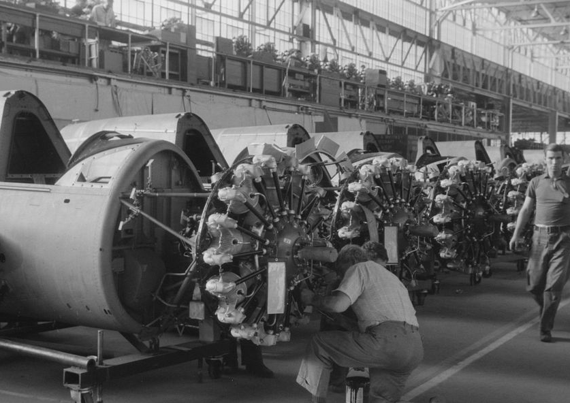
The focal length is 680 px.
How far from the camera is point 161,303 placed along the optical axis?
5828 mm

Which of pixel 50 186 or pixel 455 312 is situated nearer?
pixel 50 186

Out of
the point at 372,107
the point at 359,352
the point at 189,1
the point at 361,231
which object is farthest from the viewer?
the point at 372,107

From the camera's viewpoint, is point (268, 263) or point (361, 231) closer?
point (268, 263)

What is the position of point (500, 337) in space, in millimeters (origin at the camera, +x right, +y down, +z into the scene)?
(2437, 1543, 7762)

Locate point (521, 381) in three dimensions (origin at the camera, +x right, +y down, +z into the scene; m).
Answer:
(2.10, 1.60, 6.11)

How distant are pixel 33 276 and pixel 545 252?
4890 mm

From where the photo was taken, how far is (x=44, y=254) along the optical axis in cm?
556

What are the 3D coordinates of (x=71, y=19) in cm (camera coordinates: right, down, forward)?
(-258, -220, 826)

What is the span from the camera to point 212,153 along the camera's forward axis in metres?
8.24

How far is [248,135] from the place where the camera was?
9.96 meters

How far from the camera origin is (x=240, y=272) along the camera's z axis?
5351mm

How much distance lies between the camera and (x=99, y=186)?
17.9 feet

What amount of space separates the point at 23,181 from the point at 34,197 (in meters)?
1.11

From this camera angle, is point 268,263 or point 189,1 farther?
point 189,1

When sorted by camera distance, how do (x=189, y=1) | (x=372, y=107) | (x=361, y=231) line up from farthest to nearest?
(x=372, y=107), (x=361, y=231), (x=189, y=1)

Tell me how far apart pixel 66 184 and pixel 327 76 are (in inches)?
249

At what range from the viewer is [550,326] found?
7.25 m

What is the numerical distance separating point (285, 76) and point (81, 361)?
6.69 meters

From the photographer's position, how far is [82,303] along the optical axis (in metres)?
5.48

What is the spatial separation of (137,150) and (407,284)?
4574 millimetres

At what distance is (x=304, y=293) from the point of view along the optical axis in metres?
5.47

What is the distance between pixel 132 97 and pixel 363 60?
3401 mm
